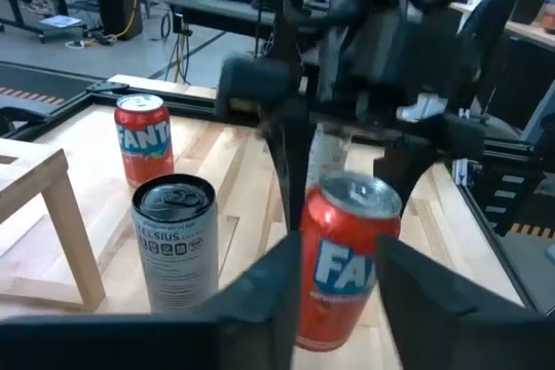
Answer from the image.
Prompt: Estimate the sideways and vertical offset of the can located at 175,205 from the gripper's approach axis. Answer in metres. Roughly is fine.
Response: 0.10 metres left and 0.03 metres down.

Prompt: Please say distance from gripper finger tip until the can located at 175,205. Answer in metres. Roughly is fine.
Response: 0.15 metres.

